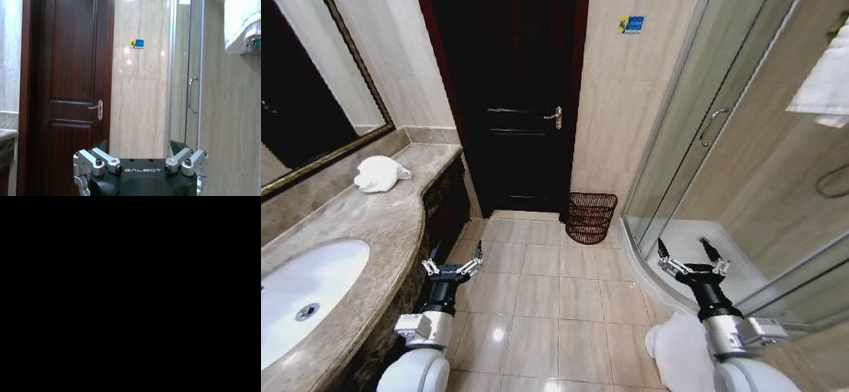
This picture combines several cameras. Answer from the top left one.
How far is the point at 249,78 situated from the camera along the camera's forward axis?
126.1cm

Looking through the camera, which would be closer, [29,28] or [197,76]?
[197,76]

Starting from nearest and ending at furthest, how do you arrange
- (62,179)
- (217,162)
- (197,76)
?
(197,76) < (217,162) < (62,179)

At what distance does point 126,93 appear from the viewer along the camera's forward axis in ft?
4.04

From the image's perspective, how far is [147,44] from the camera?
1.25m

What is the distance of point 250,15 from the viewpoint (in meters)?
0.43

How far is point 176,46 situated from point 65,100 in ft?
3.80

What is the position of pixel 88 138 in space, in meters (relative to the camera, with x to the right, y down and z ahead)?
(-0.432, 0.298, 1.320)

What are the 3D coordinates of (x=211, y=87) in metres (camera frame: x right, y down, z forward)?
(0.744, -0.082, 1.224)

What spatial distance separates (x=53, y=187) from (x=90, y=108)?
2.344ft

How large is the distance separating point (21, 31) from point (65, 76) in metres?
0.49

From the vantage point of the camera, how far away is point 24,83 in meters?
1.20

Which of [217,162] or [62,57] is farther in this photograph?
[62,57]

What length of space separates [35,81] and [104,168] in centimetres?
150.2

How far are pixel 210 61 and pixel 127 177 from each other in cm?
141.2

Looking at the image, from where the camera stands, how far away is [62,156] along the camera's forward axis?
1321 millimetres

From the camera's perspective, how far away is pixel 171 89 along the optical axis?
1230mm

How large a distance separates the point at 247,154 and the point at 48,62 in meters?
2.06

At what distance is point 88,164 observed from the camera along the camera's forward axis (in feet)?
0.43

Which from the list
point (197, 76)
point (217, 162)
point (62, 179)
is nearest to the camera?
point (197, 76)

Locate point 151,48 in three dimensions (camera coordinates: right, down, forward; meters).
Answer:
(0.188, -0.364, 1.255)

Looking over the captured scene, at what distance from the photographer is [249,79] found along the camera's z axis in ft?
4.14
